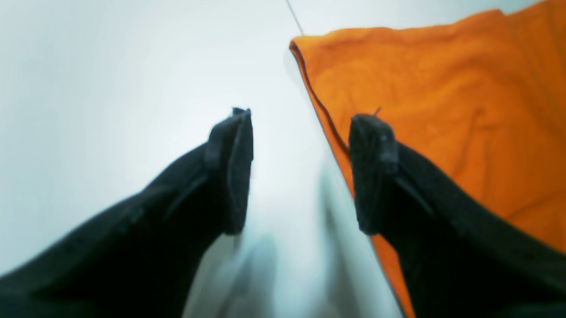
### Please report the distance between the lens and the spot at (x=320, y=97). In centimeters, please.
It's 18.4 cm away.

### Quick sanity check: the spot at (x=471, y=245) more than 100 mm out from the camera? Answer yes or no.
no

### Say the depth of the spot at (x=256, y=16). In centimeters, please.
Roughly 19.1 cm from the viewpoint.

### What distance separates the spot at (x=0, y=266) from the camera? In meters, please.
The depth is 0.142 m.

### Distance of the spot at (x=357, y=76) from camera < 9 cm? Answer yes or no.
no

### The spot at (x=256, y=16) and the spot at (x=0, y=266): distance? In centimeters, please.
Somewhere around 19.7 cm.

